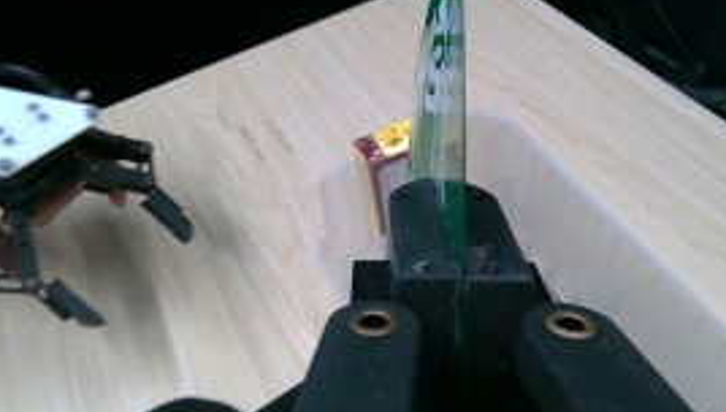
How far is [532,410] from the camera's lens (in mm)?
70

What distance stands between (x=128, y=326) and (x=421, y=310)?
392 millimetres

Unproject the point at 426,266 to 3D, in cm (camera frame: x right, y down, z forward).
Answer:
(0.8, 0.8, 7.8)

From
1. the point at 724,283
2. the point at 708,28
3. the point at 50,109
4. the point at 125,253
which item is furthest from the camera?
the point at 708,28

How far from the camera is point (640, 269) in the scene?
30.8 cm

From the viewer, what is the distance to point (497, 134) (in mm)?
382

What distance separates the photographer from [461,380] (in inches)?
3.07

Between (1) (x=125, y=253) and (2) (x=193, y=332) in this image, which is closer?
(2) (x=193, y=332)

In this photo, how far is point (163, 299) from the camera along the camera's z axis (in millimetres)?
432

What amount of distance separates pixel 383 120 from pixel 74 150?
25.1 centimetres

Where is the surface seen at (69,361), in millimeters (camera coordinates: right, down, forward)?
(-200, 106, 410)

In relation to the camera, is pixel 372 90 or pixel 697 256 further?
pixel 372 90

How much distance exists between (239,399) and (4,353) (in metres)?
0.18

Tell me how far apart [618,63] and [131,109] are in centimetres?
46.5

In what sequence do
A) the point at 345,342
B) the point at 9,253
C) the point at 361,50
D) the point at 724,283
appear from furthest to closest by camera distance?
the point at 361,50 > the point at 724,283 > the point at 9,253 > the point at 345,342

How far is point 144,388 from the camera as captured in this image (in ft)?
1.28

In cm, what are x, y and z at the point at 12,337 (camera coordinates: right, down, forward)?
(-24.9, 9.3, 42.7)

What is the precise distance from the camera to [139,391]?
0.39 metres

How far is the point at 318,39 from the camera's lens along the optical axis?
61.1cm

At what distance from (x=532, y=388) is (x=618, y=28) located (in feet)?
5.11

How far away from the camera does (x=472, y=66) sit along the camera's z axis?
1.811 ft

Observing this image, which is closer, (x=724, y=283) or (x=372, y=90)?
(x=724, y=283)

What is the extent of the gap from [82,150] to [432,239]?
355 millimetres
